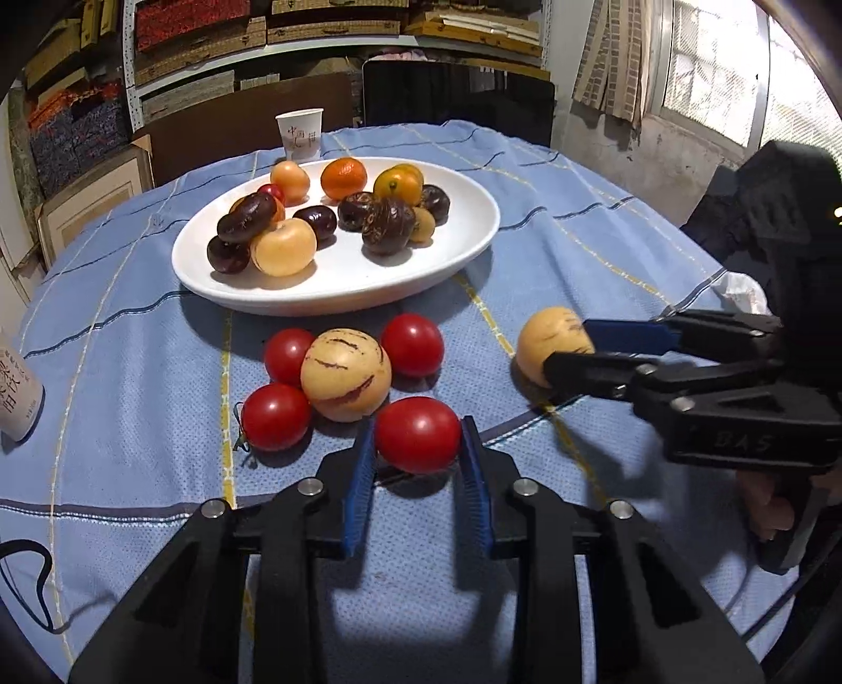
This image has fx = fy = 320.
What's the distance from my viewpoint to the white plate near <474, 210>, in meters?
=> I'd say 0.247 meters.
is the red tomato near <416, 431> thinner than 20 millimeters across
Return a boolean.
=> false
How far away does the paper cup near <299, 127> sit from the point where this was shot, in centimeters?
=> Somewhere near 36.5 centimeters.
